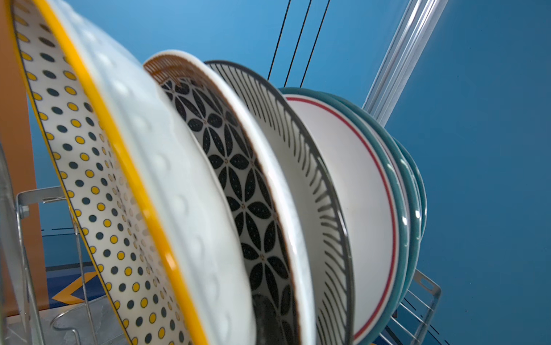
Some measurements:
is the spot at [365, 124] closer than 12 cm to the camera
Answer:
nope
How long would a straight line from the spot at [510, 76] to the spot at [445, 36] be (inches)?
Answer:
4.9 in
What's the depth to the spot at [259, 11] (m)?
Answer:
0.357 m
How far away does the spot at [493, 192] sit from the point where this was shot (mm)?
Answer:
419 mm
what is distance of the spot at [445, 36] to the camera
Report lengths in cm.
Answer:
47.5 cm
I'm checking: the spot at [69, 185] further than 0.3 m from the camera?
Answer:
nope
